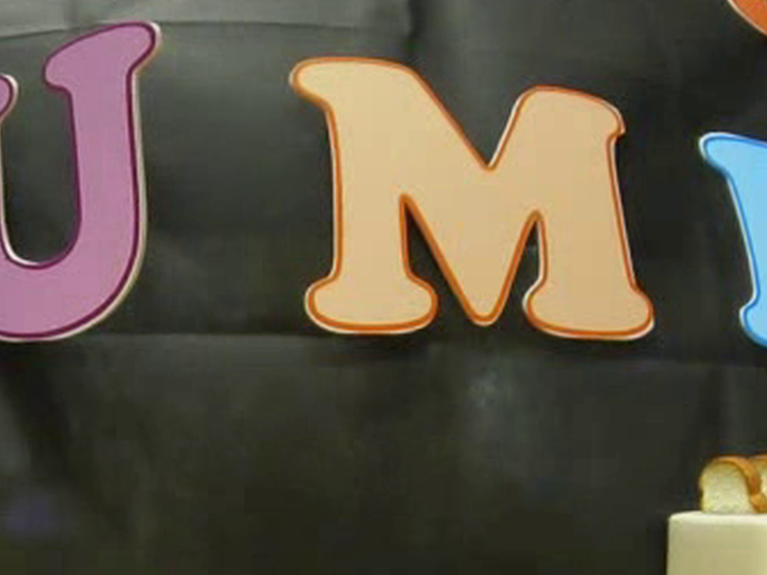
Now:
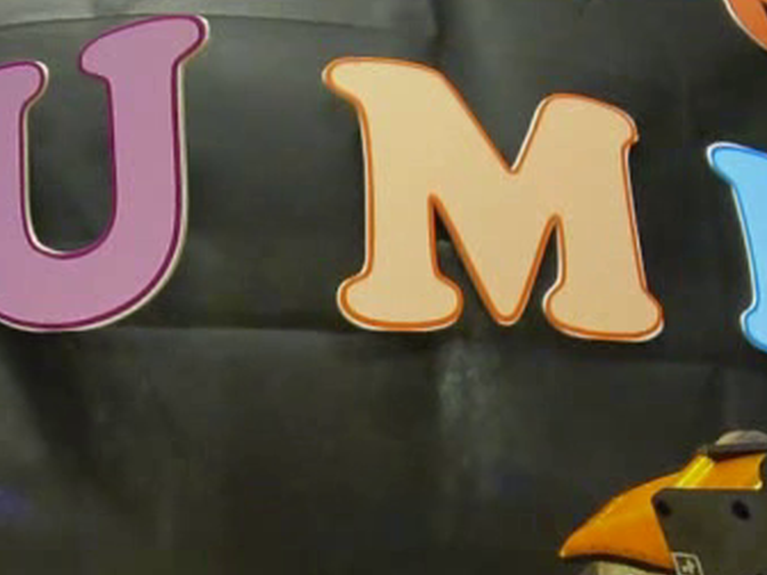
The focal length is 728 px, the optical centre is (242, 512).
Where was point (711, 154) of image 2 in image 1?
[704, 144]
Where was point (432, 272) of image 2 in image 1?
[404, 273]
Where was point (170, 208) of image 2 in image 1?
[130, 217]
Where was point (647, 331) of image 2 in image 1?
[636, 329]
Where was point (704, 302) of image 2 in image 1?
[699, 297]
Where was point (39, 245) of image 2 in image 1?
[14, 256]
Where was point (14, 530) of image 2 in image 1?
out of view
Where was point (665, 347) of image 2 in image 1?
[657, 345]
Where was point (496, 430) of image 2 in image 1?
[477, 432]
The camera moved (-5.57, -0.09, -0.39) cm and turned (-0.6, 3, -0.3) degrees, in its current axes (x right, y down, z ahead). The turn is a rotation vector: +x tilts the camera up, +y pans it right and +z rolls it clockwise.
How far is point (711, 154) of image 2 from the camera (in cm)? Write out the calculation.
Same point in image 1: (704, 144)
Lens distortion: too large to triangulate
Depth by eye ≈ 61.6 cm
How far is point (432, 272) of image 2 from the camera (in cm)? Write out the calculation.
Same point in image 1: (404, 273)
Lens distortion: too large to triangulate
Depth by eye ≈ 60.7 cm
